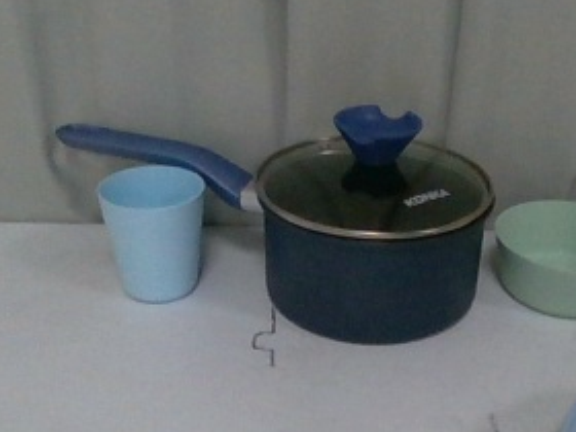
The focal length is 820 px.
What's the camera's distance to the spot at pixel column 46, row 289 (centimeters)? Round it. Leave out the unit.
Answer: 63
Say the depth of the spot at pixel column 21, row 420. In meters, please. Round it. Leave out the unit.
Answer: 0.50
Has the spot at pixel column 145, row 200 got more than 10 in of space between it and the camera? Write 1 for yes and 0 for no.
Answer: 1
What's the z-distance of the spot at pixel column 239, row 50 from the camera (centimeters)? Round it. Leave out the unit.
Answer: 63
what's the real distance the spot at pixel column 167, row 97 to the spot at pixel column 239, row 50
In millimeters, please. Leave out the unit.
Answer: 68
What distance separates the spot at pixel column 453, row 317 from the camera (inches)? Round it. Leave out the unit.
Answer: 23
